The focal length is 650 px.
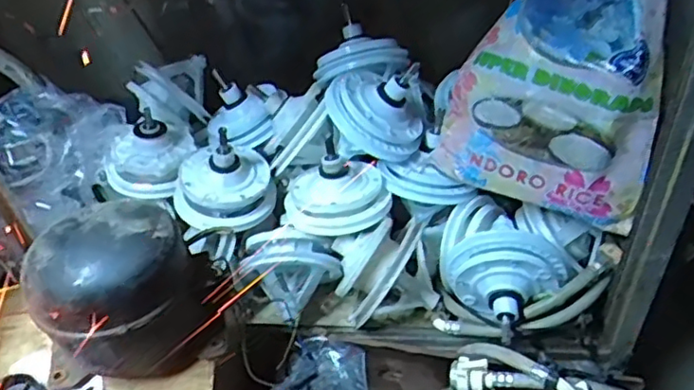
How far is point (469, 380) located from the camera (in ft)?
2.480

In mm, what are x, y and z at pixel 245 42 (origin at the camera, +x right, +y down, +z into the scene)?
(-188, -282, 1194)

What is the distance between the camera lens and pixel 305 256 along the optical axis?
2.875 feet

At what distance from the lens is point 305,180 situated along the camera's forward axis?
90.5 centimetres

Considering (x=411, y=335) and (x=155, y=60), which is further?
(x=155, y=60)

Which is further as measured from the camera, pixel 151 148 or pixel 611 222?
pixel 151 148

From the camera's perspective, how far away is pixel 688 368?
101.7 cm

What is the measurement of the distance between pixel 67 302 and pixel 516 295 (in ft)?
1.648

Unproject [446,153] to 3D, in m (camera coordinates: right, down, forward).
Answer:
(0.130, -0.054, 0.850)

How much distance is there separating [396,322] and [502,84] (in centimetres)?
36.5

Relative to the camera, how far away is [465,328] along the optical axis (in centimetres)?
83.6

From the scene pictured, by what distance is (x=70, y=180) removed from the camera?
1046mm

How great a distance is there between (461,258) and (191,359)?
355mm

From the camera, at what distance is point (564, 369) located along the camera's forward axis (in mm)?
734

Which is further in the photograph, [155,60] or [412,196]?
[155,60]

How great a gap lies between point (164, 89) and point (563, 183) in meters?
0.619

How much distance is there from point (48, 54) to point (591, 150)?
3.308 ft

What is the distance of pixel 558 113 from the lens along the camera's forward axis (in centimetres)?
72.9

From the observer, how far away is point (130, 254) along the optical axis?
1.972 ft

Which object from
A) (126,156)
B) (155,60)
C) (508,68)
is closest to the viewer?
(508,68)

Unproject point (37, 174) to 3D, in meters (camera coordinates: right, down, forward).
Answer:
(-0.479, -0.032, 1.002)

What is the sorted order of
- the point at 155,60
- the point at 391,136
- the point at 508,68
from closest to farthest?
the point at 508,68 → the point at 391,136 → the point at 155,60

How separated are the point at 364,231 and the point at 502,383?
0.859 feet
